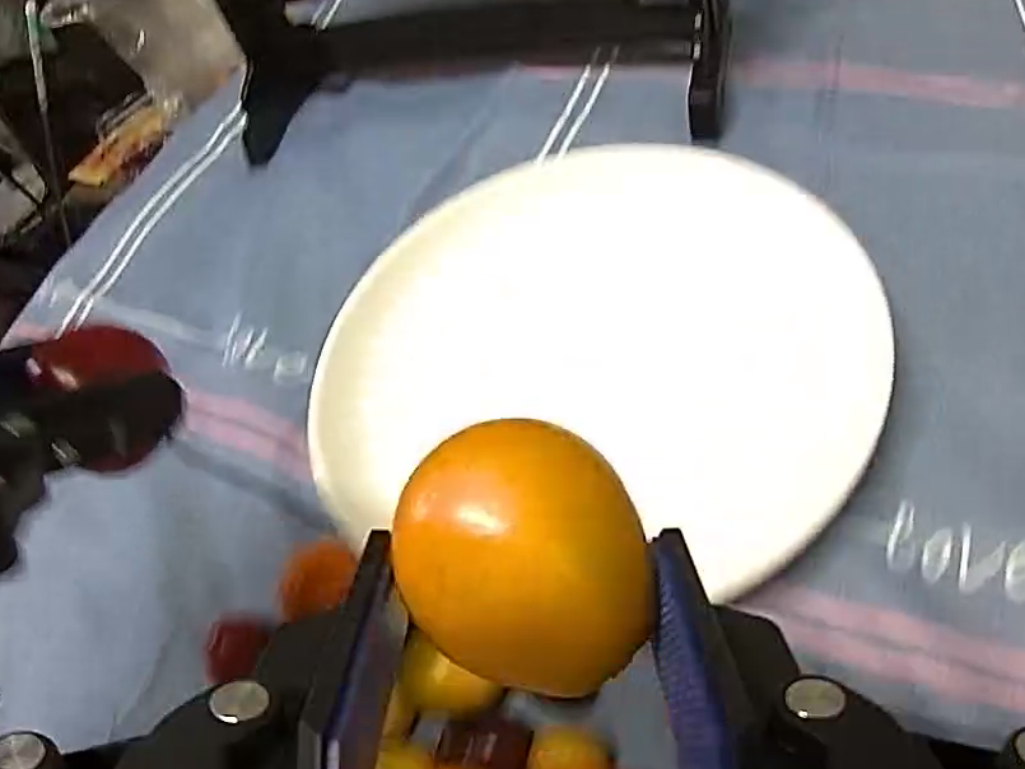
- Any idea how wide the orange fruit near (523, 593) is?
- 0.041 m
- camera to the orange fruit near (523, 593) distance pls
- 0.097 m
